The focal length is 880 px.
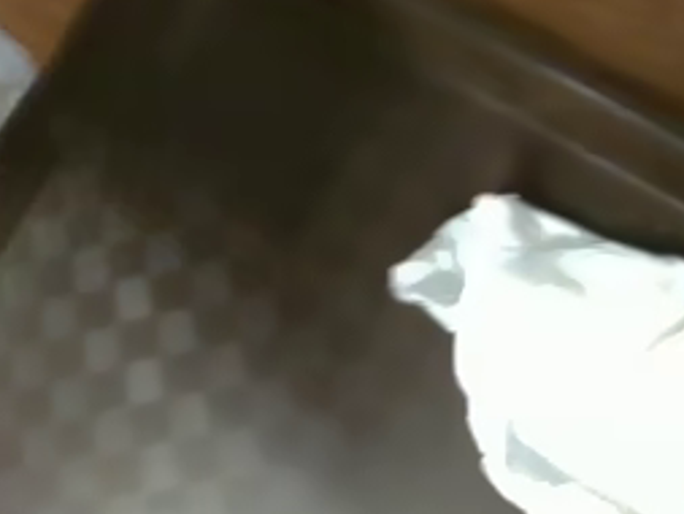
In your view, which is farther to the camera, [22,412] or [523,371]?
[22,412]

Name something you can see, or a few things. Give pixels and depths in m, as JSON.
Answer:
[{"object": "crumpled white tissue", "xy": [623, 401], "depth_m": 0.213}]

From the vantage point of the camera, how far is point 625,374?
212mm

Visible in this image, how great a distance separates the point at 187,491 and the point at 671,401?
0.430 ft

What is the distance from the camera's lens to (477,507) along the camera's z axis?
0.233m

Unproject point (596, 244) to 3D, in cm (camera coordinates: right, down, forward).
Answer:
(6.3, -0.3, 22.5)

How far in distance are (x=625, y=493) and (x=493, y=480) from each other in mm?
34

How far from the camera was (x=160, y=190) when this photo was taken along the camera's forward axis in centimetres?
26.6

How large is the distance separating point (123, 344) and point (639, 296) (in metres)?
0.145

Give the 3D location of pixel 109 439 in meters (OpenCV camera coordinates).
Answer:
(-0.069, 0.054, 0.257)

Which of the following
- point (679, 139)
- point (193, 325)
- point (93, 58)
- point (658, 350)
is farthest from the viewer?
point (93, 58)

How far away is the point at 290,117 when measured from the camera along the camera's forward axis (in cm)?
26.1

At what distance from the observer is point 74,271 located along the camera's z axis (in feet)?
0.879

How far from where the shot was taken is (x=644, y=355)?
0.692 feet

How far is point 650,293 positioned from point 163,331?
0.441 feet

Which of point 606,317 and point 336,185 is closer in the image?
point 606,317

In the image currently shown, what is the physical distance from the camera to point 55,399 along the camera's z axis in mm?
263

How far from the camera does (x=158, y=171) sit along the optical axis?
0.267m
